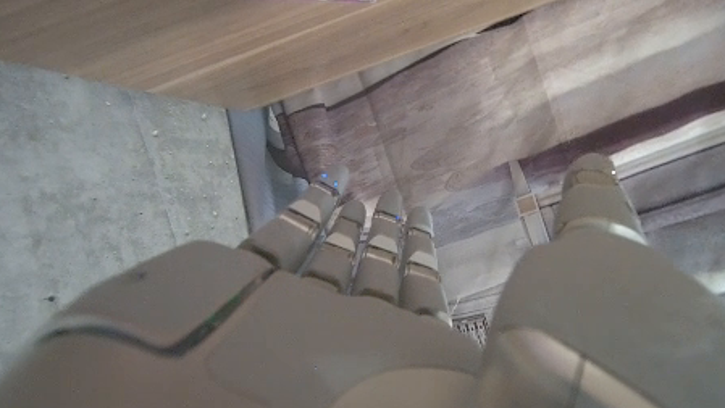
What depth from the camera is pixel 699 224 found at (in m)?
0.412

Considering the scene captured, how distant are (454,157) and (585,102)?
0.592 feet

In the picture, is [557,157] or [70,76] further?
[557,157]

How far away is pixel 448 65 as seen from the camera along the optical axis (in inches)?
19.37

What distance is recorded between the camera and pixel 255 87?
0.460 m

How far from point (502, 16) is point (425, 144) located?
180 millimetres

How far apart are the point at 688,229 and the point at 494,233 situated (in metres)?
0.243

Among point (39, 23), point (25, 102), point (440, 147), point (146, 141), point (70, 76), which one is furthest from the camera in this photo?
point (440, 147)

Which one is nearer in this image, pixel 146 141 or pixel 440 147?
pixel 146 141

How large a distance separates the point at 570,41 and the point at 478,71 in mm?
119

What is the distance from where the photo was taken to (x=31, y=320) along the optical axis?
259 millimetres

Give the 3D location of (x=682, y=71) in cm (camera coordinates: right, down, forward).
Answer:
(39.9, -15.3, 40.7)

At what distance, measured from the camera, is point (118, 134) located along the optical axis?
35.8cm

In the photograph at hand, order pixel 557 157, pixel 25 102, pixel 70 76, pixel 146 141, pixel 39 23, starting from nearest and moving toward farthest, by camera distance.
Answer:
1. pixel 39 23
2. pixel 25 102
3. pixel 70 76
4. pixel 146 141
5. pixel 557 157

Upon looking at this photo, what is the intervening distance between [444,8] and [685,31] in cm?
31.3

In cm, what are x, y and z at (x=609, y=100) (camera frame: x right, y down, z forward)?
(32.0, -12.3, 43.2)

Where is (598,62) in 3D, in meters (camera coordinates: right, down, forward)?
(0.304, -0.168, 0.432)

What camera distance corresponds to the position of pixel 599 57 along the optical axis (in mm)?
431

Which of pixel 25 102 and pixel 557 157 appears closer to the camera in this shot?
pixel 25 102

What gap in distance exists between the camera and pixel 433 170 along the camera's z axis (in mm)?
521

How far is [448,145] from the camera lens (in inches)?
20.01

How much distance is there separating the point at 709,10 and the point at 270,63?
52.3cm

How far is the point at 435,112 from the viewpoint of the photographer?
509 mm
